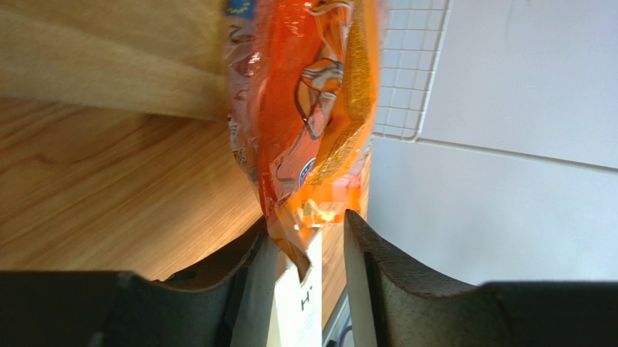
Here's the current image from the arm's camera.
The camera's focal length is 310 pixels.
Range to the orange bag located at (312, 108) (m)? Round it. 0.12 m
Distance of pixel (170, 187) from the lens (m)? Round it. 0.13 m
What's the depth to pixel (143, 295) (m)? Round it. 0.03 m
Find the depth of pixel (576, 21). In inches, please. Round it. 13 in
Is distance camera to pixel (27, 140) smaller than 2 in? No
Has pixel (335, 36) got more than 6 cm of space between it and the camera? Yes
